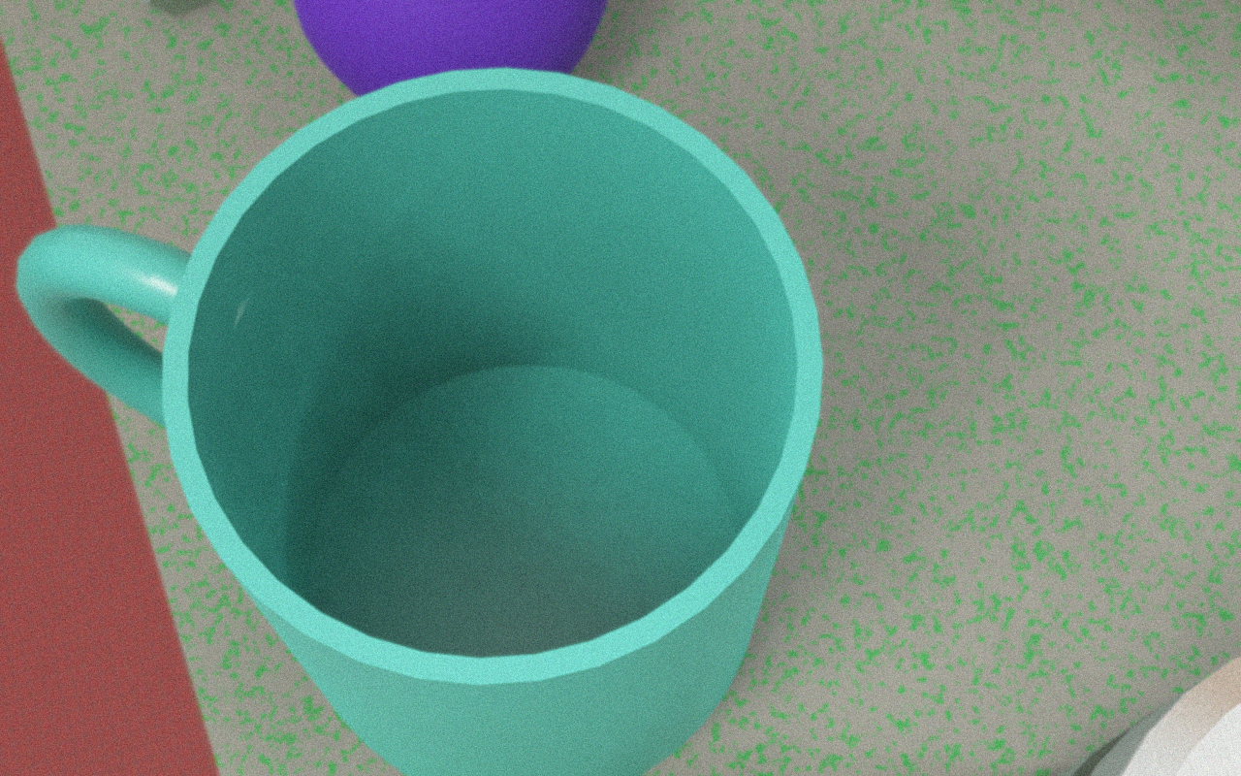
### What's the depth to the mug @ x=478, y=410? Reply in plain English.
Maybe 0.319 meters.

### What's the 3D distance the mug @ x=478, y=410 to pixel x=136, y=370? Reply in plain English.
It's about 0.062 meters.

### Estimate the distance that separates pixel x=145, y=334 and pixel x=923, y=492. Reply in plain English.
Just about 0.141 meters.

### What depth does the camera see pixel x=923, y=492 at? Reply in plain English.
It's 0.318 meters away.

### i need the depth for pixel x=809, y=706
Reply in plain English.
Looks like 0.305 meters.

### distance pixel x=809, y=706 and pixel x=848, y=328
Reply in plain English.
Roughly 0.069 meters in a straight line.

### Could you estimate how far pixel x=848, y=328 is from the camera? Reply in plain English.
0.329 meters, roughly.

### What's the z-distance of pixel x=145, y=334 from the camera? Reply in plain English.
0.328 meters.

